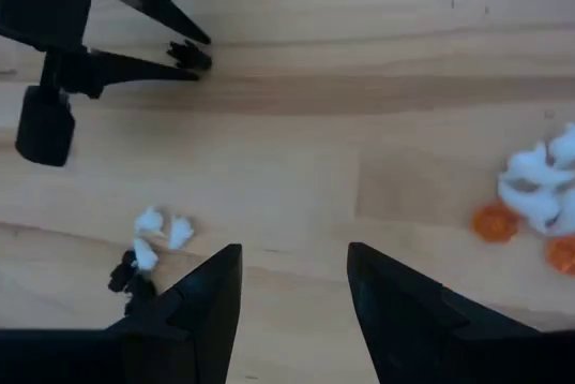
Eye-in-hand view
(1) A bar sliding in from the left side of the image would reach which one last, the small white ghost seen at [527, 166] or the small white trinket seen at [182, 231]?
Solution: the small white ghost
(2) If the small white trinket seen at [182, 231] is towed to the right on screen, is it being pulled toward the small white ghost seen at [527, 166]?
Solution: yes
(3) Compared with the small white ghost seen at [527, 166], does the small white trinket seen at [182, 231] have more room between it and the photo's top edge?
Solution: yes
